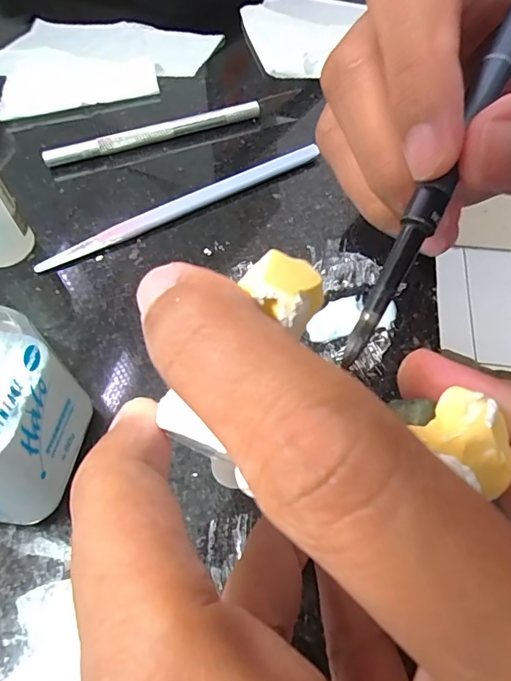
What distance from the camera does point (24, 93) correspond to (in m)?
0.349

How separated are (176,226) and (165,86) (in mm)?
136

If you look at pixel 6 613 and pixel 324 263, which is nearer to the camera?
pixel 6 613

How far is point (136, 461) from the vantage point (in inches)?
2.68

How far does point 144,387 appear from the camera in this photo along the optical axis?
0.148 metres

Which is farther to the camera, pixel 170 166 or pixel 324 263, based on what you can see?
pixel 170 166

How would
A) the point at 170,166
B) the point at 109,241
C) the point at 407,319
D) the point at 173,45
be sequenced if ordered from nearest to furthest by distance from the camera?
the point at 407,319 → the point at 109,241 → the point at 170,166 → the point at 173,45

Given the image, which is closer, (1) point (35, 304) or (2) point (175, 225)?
(1) point (35, 304)

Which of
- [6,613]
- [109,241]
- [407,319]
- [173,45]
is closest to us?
[6,613]

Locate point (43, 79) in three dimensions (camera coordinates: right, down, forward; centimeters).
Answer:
(-16.7, -20.5, 34.9)

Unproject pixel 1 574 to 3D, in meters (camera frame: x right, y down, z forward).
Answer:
(-0.066, 0.061, 0.116)

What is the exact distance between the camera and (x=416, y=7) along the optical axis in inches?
3.76

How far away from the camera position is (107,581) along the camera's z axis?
0.052 meters

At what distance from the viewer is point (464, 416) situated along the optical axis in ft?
0.294

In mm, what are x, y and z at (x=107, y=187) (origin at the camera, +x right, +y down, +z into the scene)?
(-72, -74, 216)

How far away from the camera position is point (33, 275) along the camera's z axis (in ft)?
0.601

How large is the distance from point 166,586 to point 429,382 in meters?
0.073

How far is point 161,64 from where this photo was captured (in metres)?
0.345

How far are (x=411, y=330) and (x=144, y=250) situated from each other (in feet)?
0.365

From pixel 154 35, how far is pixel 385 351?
366mm

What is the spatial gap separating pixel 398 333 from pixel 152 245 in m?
0.107

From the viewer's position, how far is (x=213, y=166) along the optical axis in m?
0.222

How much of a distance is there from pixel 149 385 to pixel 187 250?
65mm
